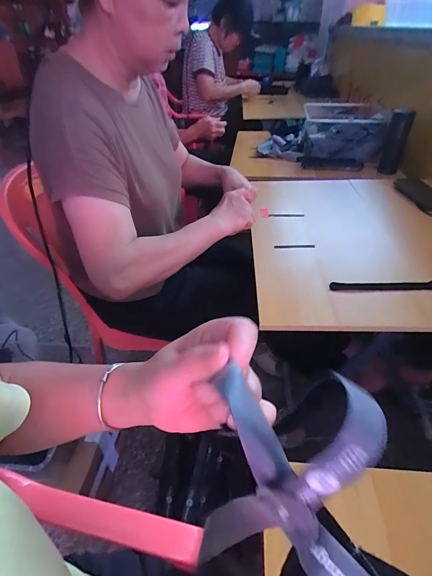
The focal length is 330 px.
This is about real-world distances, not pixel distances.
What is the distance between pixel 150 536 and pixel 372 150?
59.02 inches

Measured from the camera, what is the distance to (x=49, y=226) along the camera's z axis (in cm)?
88.7

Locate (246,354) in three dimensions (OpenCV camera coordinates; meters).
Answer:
(0.017, 0.038, 0.186)

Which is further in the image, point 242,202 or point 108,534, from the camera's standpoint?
point 242,202

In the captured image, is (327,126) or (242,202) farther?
(327,126)

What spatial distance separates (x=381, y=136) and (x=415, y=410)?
1.05m

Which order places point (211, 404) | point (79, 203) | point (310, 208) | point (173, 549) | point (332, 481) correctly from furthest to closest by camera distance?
point (310, 208) > point (79, 203) > point (173, 549) > point (211, 404) > point (332, 481)

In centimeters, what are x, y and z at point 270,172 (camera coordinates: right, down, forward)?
(22.5, -47.5, 134.2)

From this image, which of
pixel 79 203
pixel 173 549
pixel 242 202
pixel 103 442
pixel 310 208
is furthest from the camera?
pixel 310 208

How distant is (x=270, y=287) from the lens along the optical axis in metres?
0.63

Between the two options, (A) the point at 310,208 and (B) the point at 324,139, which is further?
(B) the point at 324,139

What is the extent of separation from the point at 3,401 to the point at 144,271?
0.30m

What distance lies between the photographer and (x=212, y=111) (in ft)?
8.47

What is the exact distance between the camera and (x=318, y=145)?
4.467ft

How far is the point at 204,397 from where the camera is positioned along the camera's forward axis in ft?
0.64

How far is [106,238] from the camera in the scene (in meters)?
0.52

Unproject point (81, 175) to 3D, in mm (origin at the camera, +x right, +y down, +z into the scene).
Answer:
(-218, -182, 527)

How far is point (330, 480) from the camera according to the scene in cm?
14.0

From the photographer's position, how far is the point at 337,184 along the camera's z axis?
100.1 centimetres

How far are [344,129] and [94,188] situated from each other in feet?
3.89

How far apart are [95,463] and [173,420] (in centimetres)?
67.2

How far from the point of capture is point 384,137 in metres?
1.32

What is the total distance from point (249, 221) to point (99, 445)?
2.053 ft
